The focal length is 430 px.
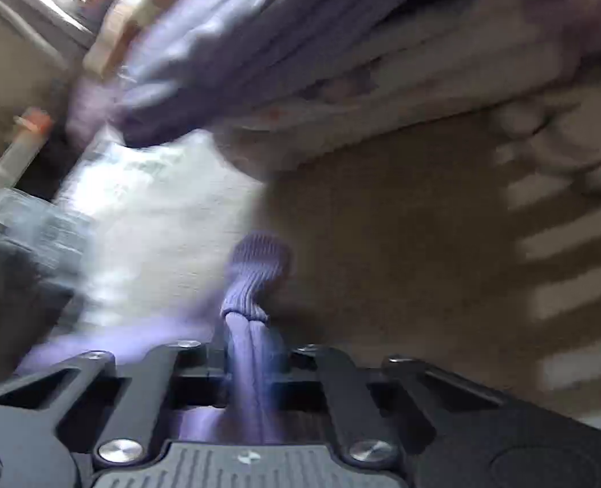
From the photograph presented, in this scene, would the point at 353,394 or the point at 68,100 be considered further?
the point at 68,100

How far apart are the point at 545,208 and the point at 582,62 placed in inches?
3.01

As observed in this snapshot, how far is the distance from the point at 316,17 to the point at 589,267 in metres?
0.14

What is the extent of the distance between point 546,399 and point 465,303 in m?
0.05

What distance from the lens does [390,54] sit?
16.9 centimetres

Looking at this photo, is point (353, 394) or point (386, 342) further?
point (386, 342)

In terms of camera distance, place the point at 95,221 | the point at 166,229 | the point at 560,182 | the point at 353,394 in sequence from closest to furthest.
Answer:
the point at 353,394 < the point at 560,182 < the point at 166,229 < the point at 95,221

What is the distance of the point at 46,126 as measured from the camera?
1426 millimetres

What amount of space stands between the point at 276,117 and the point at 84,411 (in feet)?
0.59

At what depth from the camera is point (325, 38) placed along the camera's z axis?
163 mm

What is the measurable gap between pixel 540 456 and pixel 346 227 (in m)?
0.15

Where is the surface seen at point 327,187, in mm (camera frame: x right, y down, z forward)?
(14, -30, 226)

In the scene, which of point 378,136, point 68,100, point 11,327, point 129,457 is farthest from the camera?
point 68,100

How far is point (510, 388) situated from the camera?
110mm

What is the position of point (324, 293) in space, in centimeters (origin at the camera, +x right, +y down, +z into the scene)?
(1.0, 2.2, 18.5)

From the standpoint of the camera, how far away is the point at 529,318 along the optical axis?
0.387ft

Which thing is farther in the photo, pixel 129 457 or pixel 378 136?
pixel 378 136

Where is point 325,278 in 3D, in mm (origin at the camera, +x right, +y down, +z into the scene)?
(11, 16, 190)

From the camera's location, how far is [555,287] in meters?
0.12

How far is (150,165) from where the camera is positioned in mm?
521

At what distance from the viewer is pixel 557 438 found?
0.177 feet

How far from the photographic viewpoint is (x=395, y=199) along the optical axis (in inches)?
7.38

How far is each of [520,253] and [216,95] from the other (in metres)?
0.15
